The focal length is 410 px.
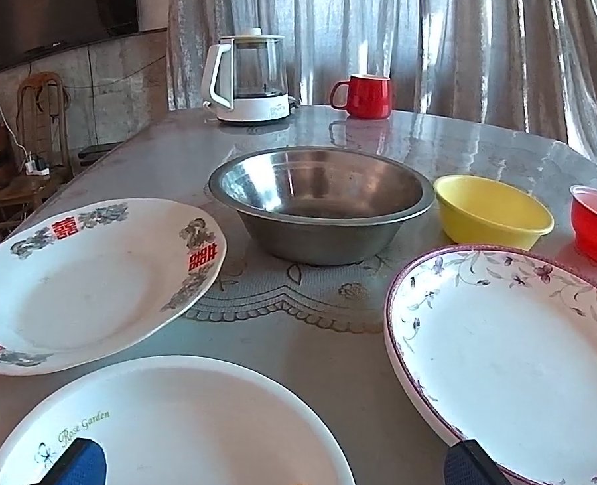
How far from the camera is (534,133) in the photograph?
163.0 centimetres

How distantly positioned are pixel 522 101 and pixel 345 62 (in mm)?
835

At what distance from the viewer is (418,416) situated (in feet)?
0.61

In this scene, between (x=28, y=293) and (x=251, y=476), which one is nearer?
(x=251, y=476)

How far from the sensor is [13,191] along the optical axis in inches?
68.13

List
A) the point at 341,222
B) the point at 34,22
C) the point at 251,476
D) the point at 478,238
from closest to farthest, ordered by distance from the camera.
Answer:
the point at 251,476 < the point at 341,222 < the point at 478,238 < the point at 34,22

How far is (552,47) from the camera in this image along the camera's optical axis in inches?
56.78

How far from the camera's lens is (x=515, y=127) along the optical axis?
167.6cm

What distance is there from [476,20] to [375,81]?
4.219 ft

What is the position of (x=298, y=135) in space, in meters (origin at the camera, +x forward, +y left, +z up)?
(0.648, -0.002, 0.174)

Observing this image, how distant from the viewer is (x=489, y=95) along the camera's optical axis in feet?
5.55

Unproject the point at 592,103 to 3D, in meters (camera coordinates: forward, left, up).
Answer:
(1.538, -1.422, 0.762)

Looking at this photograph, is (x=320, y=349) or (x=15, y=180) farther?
(x=15, y=180)

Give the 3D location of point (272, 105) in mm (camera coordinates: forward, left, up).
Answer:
(698, 42, 246)

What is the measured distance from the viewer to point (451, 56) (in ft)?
5.64

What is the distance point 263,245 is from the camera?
0.31 m

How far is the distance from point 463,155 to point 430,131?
0.14 m

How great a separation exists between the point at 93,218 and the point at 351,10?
1.77m

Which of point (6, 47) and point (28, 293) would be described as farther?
point (6, 47)

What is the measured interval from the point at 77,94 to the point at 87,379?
2.29 m

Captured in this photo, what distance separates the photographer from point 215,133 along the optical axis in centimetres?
66.3

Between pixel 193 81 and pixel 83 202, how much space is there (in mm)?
1644

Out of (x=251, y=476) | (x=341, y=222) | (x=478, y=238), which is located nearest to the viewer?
(x=251, y=476)
